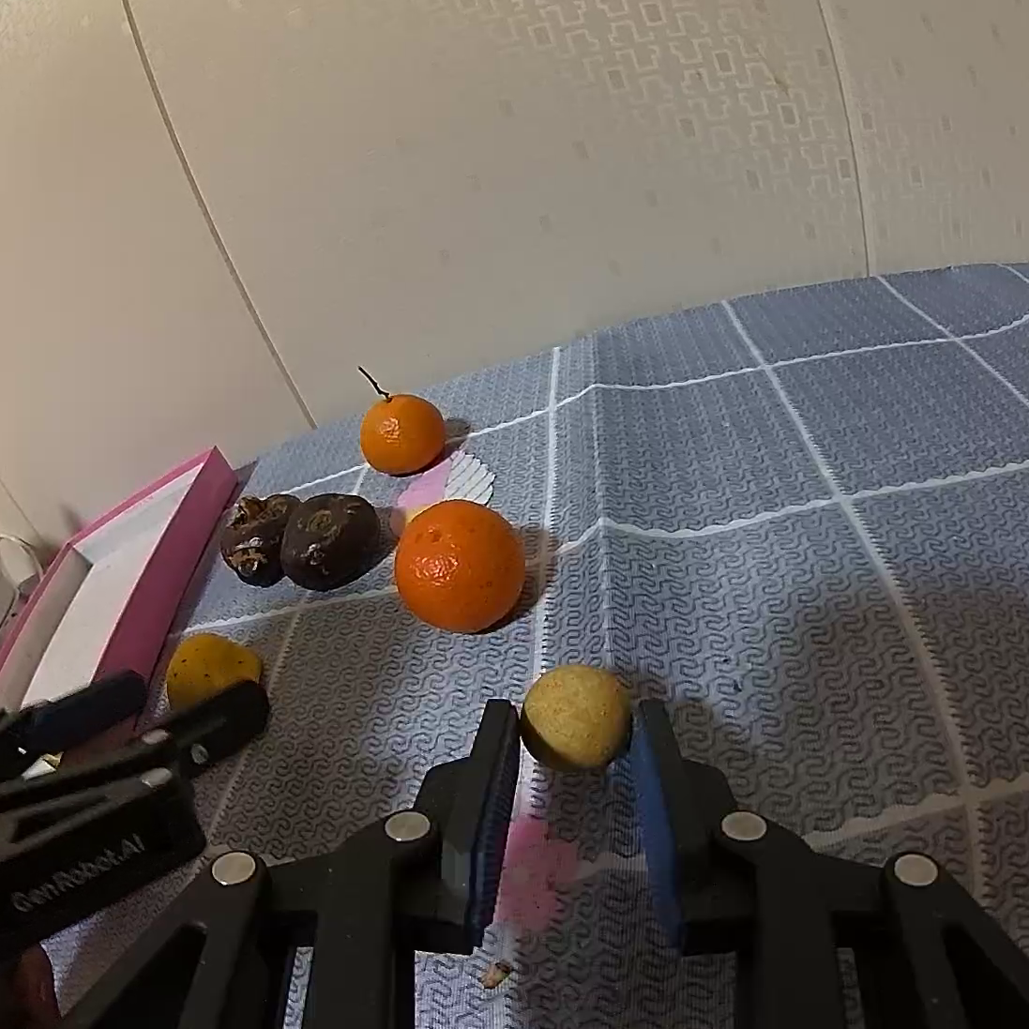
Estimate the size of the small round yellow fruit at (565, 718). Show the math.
Physical size ≈ 2.2 cm
Endpoints: (521, 718), (629, 718)
Size in the image = 629 - 521 = 108 px
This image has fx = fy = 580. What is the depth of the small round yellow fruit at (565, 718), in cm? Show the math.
Distance from the camera = focal length · physical size / size in the image = 580 · 2.2 / 108 = 11.8 cm
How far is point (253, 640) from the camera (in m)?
0.207
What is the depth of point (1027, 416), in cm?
17.2
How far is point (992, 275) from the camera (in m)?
0.265
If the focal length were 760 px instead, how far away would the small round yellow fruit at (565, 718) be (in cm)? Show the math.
Distance from the camera = focal length · physical size / size in the image = 760 · 2.2 / 108 = 15.5 cm
